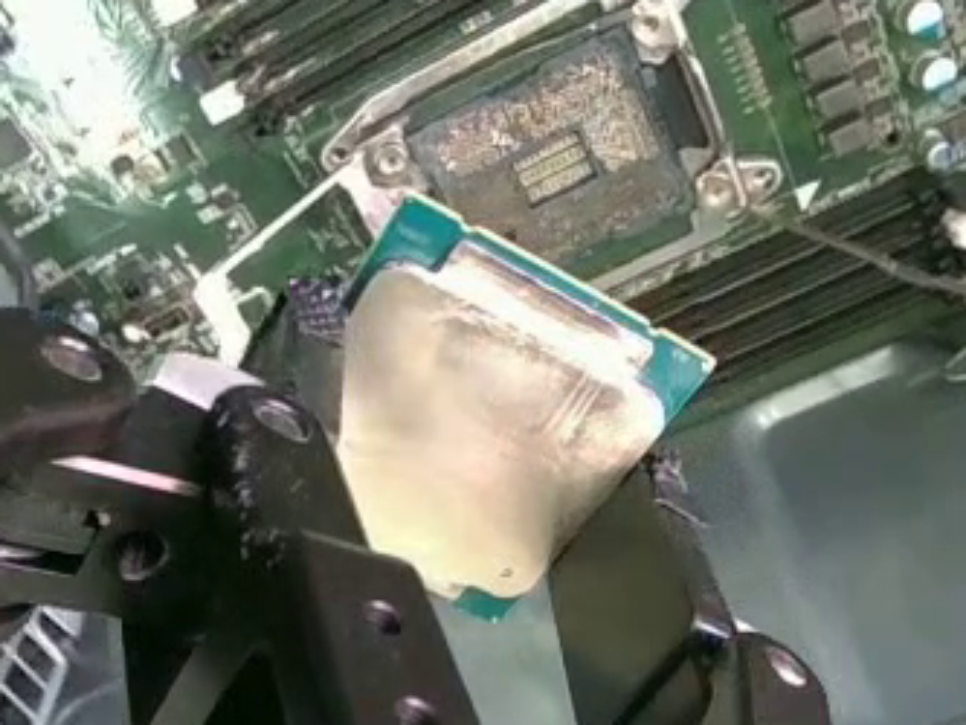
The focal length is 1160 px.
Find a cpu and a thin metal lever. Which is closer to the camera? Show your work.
Cpu: at (485, 421), depth ≈ 14.7 cm
Thin metal lever: at (868, 253), depth ≈ 30.0 cm
Depths: 14.7 < 30.0
Closer: cpu
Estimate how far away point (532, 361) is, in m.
0.141
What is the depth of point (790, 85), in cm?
28.2
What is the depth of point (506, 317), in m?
0.138
